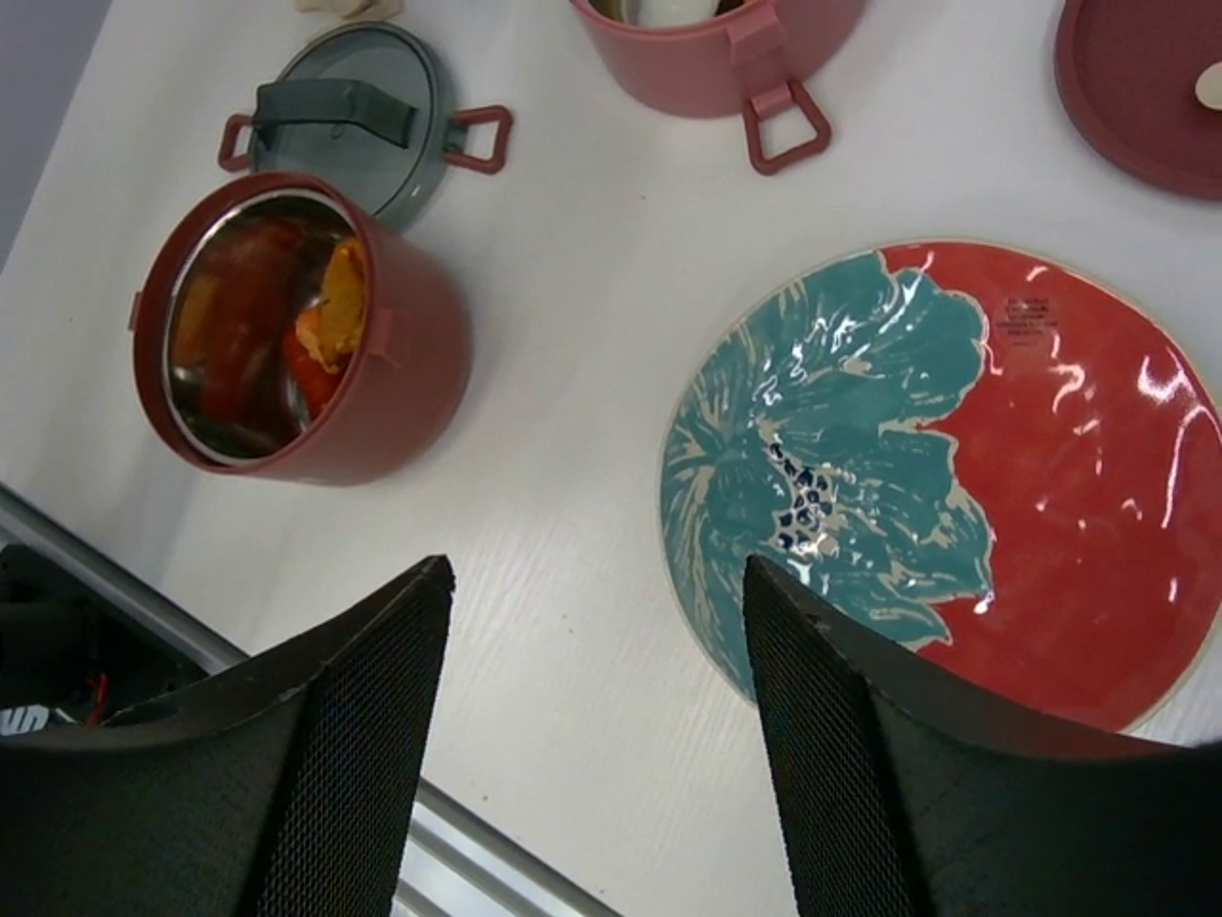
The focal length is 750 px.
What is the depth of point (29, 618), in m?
0.436
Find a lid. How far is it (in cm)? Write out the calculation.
Location: (354, 115)
Edge pixels: (276, 80), (446, 144)
Size in the image = sqrt((446 - 276)^2 + (144 - 80)^2) = 182 px
Real size: about 10.3 cm
Distance from the camera = focal length * real size / size in the image = 750 * 10.3 / 182 = 42.4 cm
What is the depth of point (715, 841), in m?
0.330
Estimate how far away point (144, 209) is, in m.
0.522
